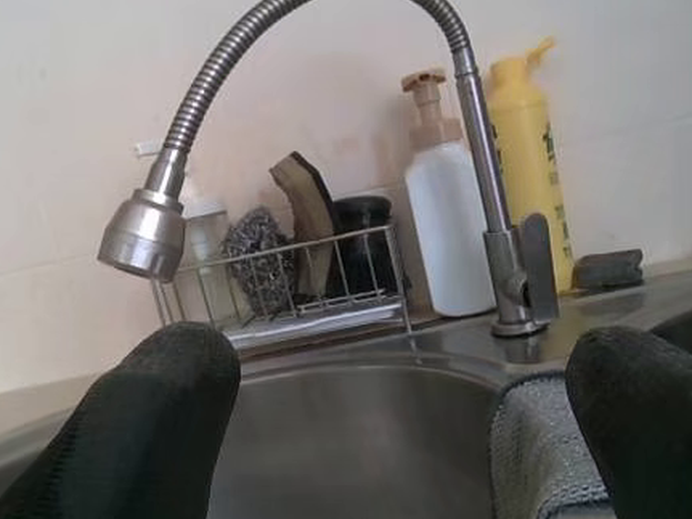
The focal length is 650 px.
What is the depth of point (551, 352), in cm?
40.3
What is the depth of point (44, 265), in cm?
59.5
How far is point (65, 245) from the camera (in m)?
0.589
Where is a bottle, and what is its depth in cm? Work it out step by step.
Position in the image: (439, 175)
Edge pixels: (418, 72), (469, 314)
Apparent span = √((469 - 418)² + (314 - 72)²) = 247 px
Real span ≈ 18.6 cm
Distance = focal length · real span / apparent span = 650 · 18.6 / 247 = 48.9 cm
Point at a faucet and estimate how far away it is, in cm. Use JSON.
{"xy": [142, 243], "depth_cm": 31.8}
